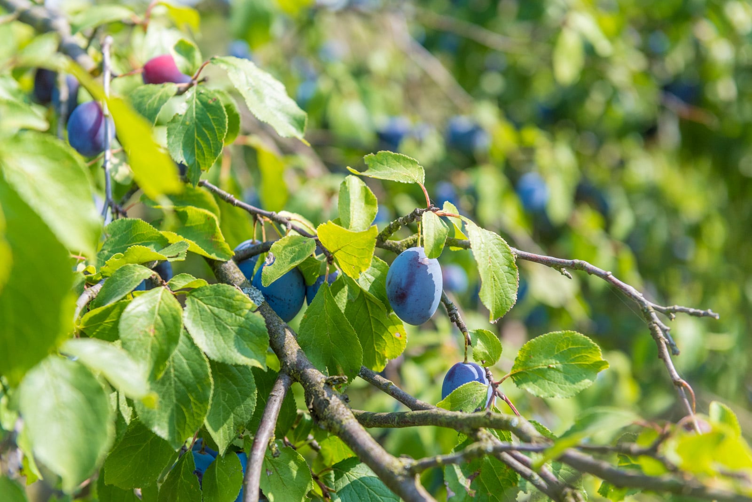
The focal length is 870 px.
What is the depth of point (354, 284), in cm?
53.9
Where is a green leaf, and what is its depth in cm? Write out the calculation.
Location: (135, 140)
Endpoints: (74, 62), (171, 192)
Apparent size = √((171 − 74)² + (192 − 62)²) = 162 px
Actual size ≈ 6.8 cm
Distance = focal length × actual size ÷ apparent size = 870 × 6.8 ÷ 162 = 36.5 cm
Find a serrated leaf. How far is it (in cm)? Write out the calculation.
Location: (66, 419)
Endpoints: (50, 357), (82, 480)
Apparent size = √((82 − 50)² + (480 − 357)²) = 127 px
Actual size ≈ 5.6 cm
Distance = focal length × actual size ÷ apparent size = 870 × 5.6 ÷ 127 = 38.4 cm
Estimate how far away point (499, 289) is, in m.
0.51
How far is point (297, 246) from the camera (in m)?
0.52
